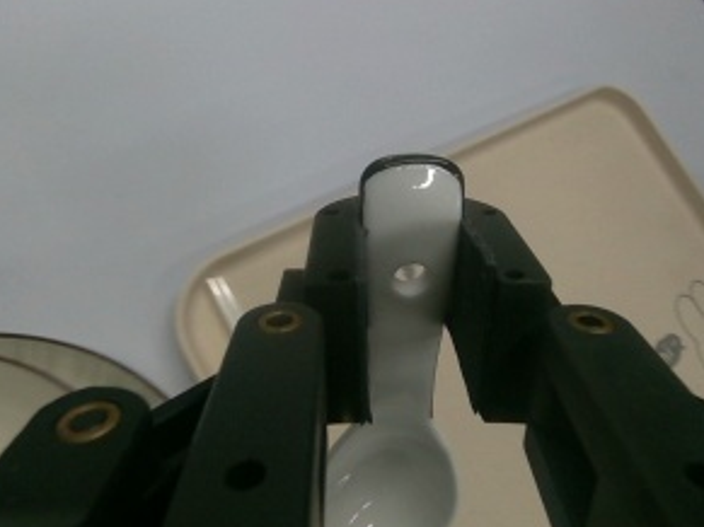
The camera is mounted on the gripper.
**Question:** 20 centimeters: is point (291,368) farther than that from the camera?
**Answer:** No.

**Question:** Find the depth of point (697,291). Give it in centimeters. Round it. Just the number.
**Answer:** 37

**Question:** What's the camera depth reading for point (518,293), in centimeters? Round it. Just the number.
**Answer:** 8

